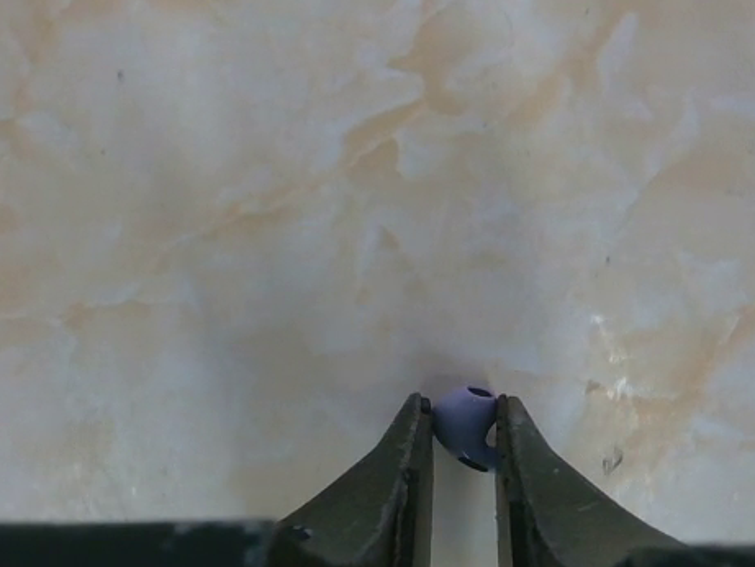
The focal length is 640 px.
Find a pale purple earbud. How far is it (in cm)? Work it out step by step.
Pixel: (464, 413)
Edges: (464, 387), (466, 462)
Size in pixels = sqrt((466 - 464)**2 + (462 - 387)**2) = 75 px
Physical size ~ 1.6 cm
Distance = focal length * physical size / size in pixels = 640 * 1.6 / 75 = 13.7 cm
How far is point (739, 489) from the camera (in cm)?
16.5
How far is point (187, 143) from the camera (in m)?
0.14
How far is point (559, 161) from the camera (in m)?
0.15
